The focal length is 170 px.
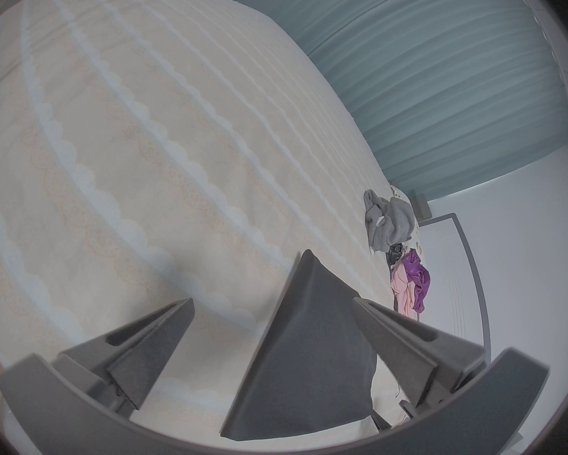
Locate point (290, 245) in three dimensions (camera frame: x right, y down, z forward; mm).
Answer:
(8, 22, 211)

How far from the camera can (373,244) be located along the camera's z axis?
417 mm

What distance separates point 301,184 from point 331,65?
143.2 cm

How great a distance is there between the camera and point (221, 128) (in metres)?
0.17

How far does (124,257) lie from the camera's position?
8.8 cm

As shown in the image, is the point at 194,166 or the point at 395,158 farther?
the point at 395,158

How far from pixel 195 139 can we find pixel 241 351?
20.7 cm

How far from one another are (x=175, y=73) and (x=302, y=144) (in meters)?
0.24

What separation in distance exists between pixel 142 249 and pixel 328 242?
0.25 meters

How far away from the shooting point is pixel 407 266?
1.718 feet

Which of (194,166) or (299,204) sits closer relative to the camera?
(194,166)

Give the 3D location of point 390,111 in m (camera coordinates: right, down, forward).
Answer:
(0.861, -0.903, 1.069)

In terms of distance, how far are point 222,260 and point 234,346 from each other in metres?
0.08

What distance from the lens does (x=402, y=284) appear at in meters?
0.52

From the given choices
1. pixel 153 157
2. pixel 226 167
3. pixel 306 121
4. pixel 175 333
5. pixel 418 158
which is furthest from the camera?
pixel 418 158

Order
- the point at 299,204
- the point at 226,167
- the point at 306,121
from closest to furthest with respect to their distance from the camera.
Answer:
the point at 226,167 < the point at 299,204 < the point at 306,121

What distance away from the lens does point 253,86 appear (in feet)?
0.80

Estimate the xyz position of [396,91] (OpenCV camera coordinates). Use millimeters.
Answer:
(878, -1011, 944)

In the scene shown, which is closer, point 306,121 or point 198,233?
point 198,233

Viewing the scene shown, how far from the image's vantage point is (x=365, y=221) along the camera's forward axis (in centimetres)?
45.1

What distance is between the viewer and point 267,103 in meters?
0.26

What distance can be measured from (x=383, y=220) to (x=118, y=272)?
0.54 m

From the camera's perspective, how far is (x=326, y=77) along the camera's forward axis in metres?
1.07
